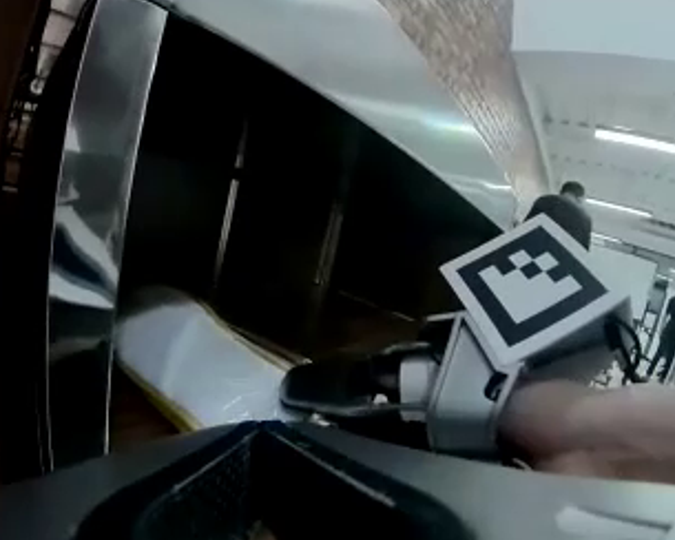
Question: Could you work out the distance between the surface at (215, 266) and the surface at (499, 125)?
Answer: The distance is about 227.1 centimetres.

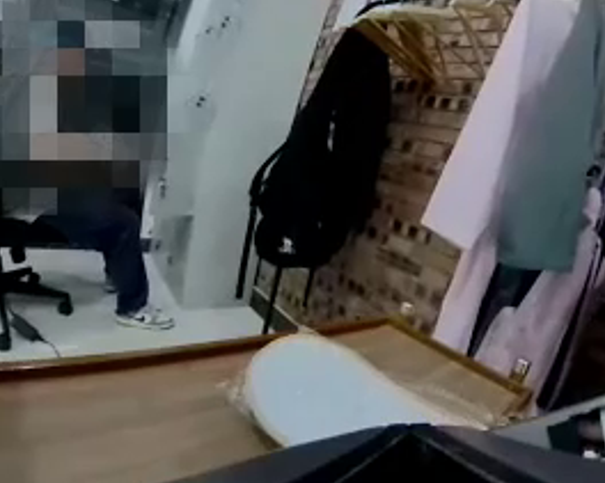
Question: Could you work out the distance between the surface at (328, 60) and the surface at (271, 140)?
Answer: The distance is about 85.5 centimetres.

